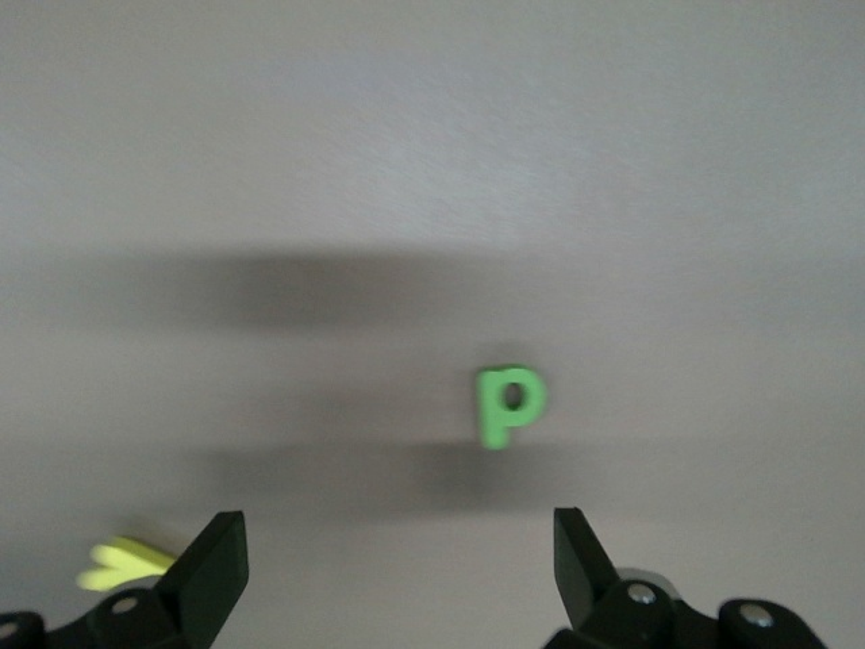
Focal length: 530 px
[INFO] the green letter located at (500, 415) lateral side: right
[INFO] EE-frame vertical error the green letter located at (500, 415): up by 2 cm
[INFO] distance from camera to the green letter located at (500, 415): 19 cm
